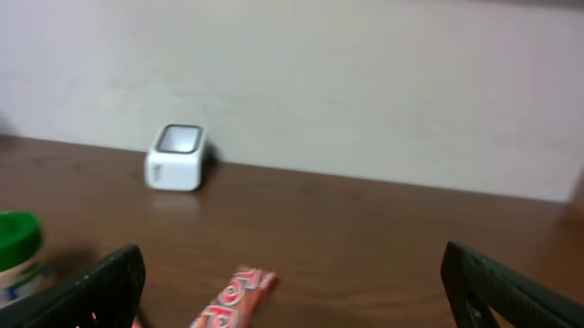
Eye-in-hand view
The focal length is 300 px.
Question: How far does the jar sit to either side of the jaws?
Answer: 0.243m to the left

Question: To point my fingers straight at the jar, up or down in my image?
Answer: down

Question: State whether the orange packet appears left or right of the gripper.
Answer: left

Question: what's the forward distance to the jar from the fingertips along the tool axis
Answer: 0.128m

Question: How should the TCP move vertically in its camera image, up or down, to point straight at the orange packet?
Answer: down

